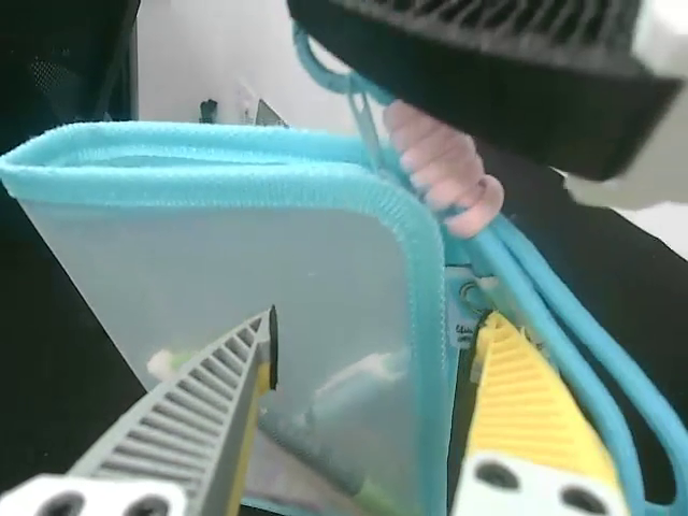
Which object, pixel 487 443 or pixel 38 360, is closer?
pixel 487 443

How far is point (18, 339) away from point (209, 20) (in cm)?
132.5

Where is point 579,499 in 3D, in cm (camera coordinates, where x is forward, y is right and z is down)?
(7.1, 3.6, 3.6)

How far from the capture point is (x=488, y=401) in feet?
0.312

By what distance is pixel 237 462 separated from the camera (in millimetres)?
107

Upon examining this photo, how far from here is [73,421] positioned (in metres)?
0.313

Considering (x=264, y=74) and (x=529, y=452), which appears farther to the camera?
(x=264, y=74)

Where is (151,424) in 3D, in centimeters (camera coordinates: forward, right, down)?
(10.0, -3.7, 3.5)

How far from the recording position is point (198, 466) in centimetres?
9.2

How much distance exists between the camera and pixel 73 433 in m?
0.307

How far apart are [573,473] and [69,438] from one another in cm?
31.6

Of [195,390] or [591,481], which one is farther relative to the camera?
[195,390]

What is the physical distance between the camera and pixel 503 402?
0.094 m

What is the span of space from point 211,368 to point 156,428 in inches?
0.89

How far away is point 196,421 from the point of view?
10.2cm

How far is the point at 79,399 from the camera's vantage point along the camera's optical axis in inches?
12.82

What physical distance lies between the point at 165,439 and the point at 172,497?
0.019 m

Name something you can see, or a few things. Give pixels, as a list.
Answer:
- soft pink charm [446,177]
